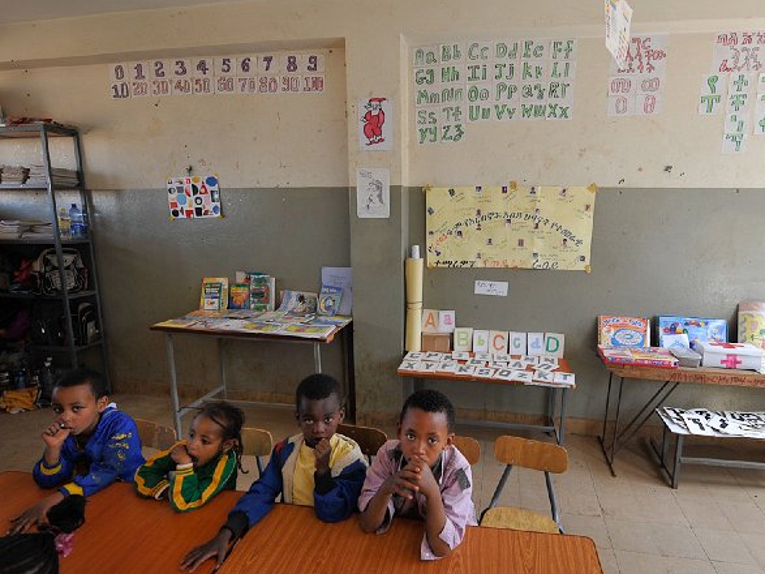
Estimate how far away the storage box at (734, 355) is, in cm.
249.6
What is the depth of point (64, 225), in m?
3.432
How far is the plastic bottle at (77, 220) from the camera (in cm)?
350.8
